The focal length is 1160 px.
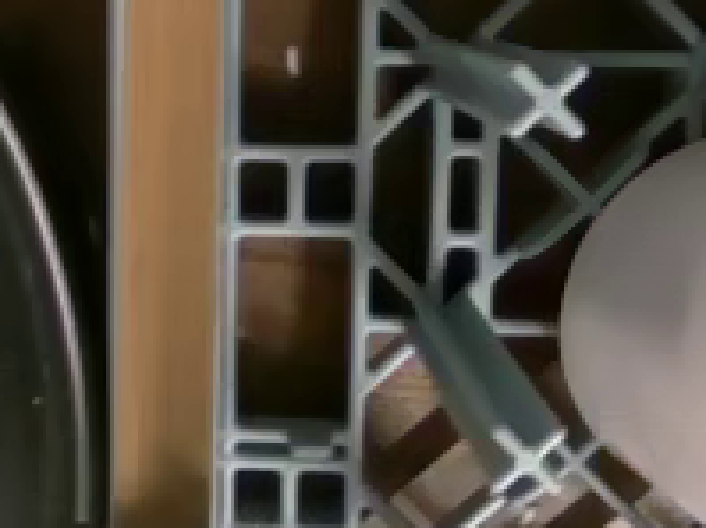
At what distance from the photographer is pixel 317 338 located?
0.261m

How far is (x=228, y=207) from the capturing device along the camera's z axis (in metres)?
0.239

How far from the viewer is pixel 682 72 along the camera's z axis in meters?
0.244

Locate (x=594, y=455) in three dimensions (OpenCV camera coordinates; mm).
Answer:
(51, 41, 271)

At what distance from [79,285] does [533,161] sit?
0.099 meters

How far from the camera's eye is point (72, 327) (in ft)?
0.808

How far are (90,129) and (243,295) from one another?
50 mm

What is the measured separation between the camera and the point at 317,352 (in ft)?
0.860

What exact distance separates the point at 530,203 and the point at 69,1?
0.353ft

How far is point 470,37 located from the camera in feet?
0.789

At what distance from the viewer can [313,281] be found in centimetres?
25.8

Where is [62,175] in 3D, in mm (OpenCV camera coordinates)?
(-65, -19, 249)

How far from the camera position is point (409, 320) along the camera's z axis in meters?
0.249

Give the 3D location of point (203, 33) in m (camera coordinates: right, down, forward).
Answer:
(-0.011, -0.018, 0.087)

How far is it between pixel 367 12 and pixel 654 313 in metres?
0.080

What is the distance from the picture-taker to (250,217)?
0.244 meters

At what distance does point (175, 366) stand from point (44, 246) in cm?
16.6
